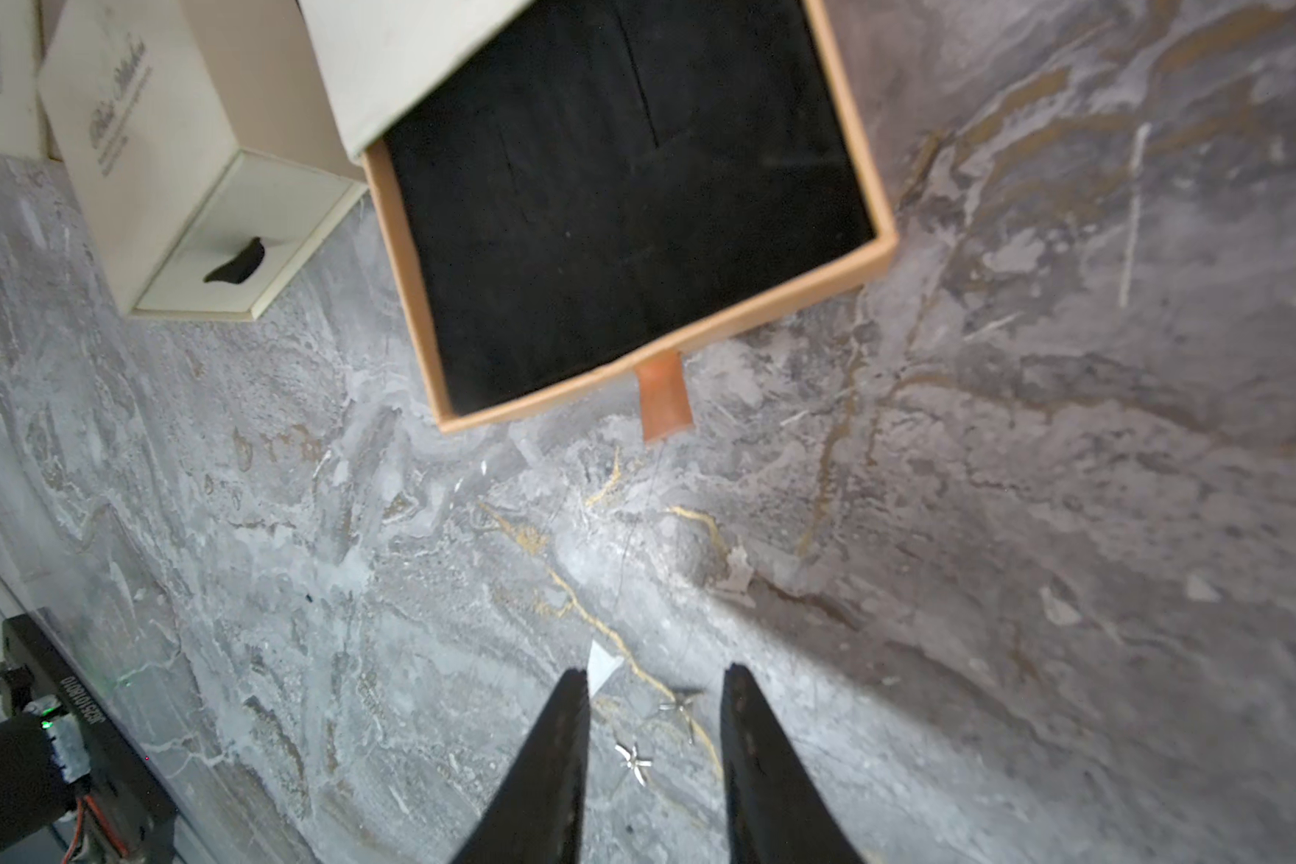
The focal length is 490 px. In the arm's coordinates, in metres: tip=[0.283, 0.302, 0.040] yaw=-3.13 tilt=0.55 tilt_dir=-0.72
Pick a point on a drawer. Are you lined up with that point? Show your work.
Drawer: at (272, 199)
Going straight down, the gripper lands at: (710, 628)
Offset right in the image: about -0.122 m
Offset up in the image: about 0.102 m
Image right, in the arm's axes = (cos(yaw), sin(yaw)) = (cos(-3.13), sin(-3.13)) = (-1.000, -0.012)
Image up, in the arm's axes = (-sin(yaw), cos(yaw)) = (0.012, -1.000)
Move = offset right * image right + offset up * image up = -0.122 * (-1.000, -0.012) + 0.102 * (0.012, -1.000) = (0.123, -0.101) m
New position = tip + move = (0.283, 0.302) + (0.123, -0.101) = (0.406, 0.201) m
Length of the move = sqrt(0.123^2 + (-0.101)^2) = 0.159 m
Lined up (within 0.02 m)? 0.159 >= 0.02, so no
